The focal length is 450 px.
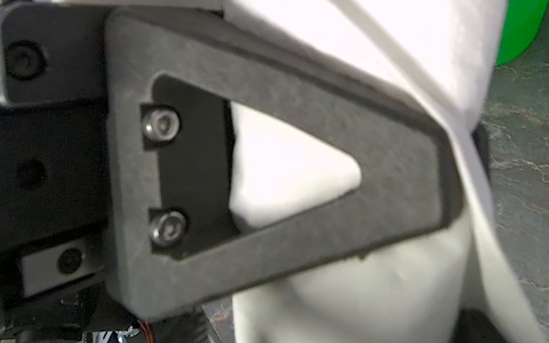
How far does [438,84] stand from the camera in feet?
0.239

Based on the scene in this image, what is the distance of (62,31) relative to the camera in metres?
0.100

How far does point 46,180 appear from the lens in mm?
109

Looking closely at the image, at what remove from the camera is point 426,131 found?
0.231ft

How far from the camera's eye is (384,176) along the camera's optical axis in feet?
0.248

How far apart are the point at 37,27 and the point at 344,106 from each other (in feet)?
0.218

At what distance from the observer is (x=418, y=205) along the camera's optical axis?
0.242ft

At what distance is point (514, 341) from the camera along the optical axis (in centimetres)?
8.0

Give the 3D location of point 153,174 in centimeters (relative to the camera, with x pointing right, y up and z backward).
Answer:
(-2.5, 0.0, -10.4)

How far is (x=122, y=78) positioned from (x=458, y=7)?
72mm

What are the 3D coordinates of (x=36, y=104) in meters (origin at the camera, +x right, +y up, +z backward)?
(-0.048, 0.014, -0.100)

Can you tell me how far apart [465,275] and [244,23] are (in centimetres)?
6.4

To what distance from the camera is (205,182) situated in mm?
109

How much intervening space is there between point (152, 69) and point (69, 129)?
25mm

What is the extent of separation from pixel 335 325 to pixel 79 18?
8.1 cm

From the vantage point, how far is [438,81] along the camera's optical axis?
0.239ft

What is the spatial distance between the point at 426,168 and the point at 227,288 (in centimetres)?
4.9

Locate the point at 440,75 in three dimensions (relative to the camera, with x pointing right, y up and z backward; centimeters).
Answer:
(2.8, 1.5, -7.3)
